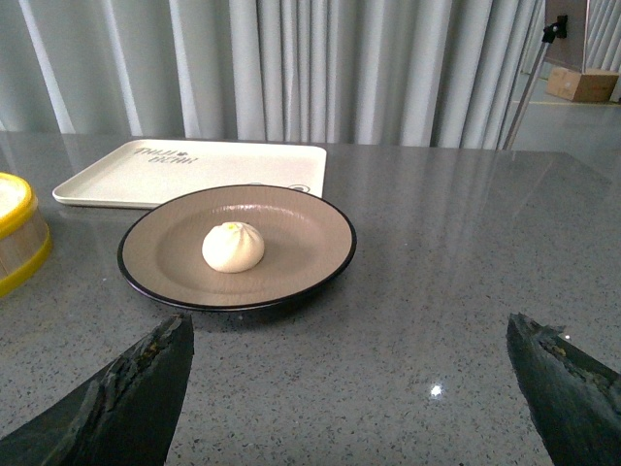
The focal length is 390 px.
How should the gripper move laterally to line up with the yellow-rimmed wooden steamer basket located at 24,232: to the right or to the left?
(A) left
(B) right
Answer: (A) left
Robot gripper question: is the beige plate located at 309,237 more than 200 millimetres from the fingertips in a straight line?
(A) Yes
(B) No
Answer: (A) Yes
